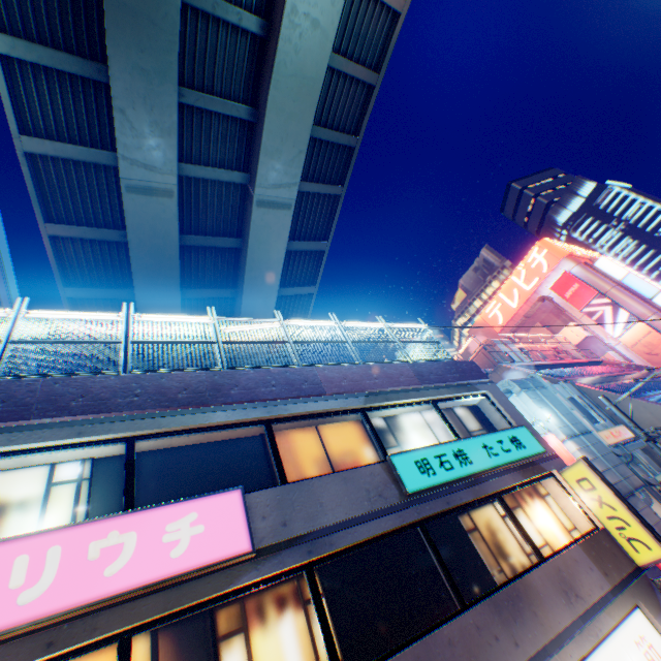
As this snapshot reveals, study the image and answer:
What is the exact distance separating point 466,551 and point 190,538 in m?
6.15

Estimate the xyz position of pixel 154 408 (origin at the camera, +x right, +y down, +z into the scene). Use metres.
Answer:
(-3.65, 1.61, 6.84)

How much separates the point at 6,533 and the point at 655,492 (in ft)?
67.3

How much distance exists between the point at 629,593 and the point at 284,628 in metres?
7.98

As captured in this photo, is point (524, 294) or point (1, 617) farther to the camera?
point (524, 294)

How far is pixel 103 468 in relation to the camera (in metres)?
6.31

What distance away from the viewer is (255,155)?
15281mm

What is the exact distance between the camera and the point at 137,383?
23.4 feet

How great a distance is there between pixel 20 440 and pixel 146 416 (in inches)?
73.9

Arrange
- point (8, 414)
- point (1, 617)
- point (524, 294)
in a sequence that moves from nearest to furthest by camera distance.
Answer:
point (1, 617) → point (8, 414) → point (524, 294)

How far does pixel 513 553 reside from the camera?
801 centimetres

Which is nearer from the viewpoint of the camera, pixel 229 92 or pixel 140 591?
pixel 140 591

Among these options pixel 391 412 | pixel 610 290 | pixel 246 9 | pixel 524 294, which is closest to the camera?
pixel 391 412

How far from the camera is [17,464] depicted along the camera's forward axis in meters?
5.82

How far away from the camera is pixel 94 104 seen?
12.8 meters

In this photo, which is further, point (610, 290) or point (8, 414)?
point (610, 290)

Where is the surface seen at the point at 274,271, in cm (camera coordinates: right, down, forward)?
(-326, -344, 1912)

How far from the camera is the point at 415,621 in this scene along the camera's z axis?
624cm

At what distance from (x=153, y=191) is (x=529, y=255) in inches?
1764

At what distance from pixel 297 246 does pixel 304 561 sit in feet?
56.1

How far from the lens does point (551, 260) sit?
4109cm

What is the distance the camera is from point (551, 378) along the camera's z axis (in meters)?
21.2

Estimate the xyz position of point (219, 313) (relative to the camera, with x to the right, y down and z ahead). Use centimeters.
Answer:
(-730, -112, 2173)
